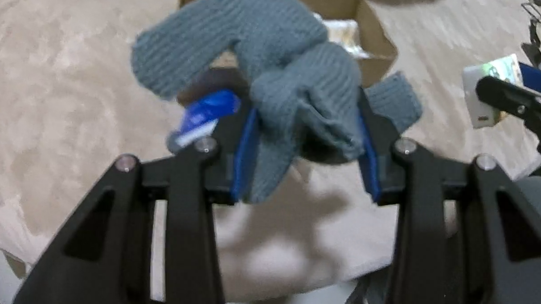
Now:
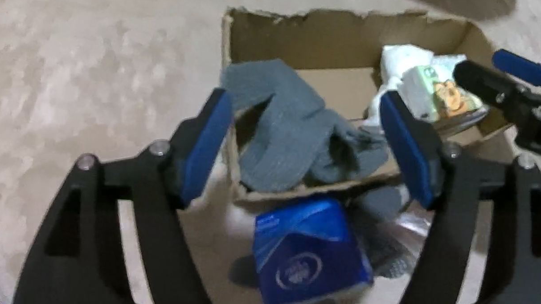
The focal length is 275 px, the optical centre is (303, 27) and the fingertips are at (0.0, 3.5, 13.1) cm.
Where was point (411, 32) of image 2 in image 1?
[304, 3]
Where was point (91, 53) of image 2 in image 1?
[97, 26]
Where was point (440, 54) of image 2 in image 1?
[330, 18]
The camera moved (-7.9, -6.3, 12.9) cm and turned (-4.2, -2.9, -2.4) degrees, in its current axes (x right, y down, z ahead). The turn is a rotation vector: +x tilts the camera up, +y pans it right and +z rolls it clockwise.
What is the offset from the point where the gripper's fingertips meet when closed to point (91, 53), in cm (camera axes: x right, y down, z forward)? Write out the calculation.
Match in image 1: (97, 26)
Lens distortion: too large to triangulate
Depth ≈ 20.6 cm
Right of the camera ≈ -20.5 cm
Down from the camera ≈ 2.6 cm
Offset = (right, down, depth) − fingertips = (-20.5, 2.6, 20.6) − (0.0, 3.5, 13.1) = (-20.5, -0.9, 7.5) cm
Is that point where the fingertips would close? no
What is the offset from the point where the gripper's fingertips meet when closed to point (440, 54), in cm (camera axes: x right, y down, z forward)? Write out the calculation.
Match in image 1: (330, 18)
Lens distortion: too large to triangulate
Depth ≈ 27.5 cm
Right of the camera ≈ 15.1 cm
Down from the camera ≈ 3.0 cm
Offset = (right, down, depth) − fingertips = (15.1, 3.0, 27.5) − (0.0, 3.5, 13.1) = (15.1, -0.5, 14.4) cm
Is that point where the fingertips would close? no
